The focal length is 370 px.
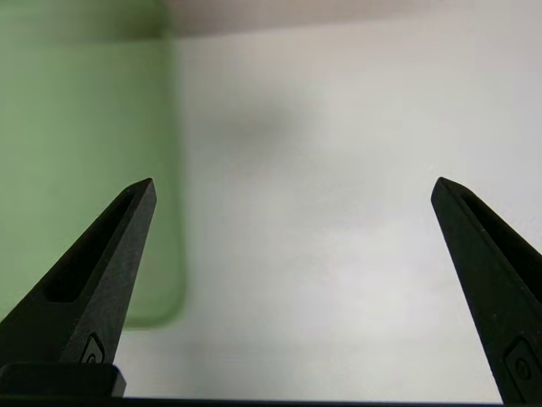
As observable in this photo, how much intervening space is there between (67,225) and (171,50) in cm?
16.5

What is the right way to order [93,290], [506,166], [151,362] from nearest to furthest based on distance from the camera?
[93,290] < [506,166] < [151,362]

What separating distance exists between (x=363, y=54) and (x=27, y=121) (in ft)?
0.890

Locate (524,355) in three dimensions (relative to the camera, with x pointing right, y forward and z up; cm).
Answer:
(5.1, 7.4, -3.1)

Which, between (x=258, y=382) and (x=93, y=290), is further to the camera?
(x=258, y=382)

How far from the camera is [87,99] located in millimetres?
287

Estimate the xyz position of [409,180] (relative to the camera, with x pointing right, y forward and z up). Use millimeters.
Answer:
(107, 286, 18)

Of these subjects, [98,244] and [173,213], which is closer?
[98,244]

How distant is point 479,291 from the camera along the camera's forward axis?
0.092m

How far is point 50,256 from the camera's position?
0.297 m

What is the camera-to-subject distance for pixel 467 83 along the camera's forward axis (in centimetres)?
28.0

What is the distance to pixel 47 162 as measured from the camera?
0.291m

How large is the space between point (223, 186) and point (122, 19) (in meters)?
0.152

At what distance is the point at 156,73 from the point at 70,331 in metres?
0.260

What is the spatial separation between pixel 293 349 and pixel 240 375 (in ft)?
0.164

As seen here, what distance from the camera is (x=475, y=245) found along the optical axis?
94mm

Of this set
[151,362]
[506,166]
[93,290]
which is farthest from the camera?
[151,362]

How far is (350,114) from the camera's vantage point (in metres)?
0.284

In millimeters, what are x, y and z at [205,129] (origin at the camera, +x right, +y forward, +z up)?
(-52, 288, 58)

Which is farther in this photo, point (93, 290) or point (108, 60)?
point (108, 60)

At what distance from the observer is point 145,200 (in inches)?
4.21

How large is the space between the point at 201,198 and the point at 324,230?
101 mm

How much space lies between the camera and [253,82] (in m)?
0.284
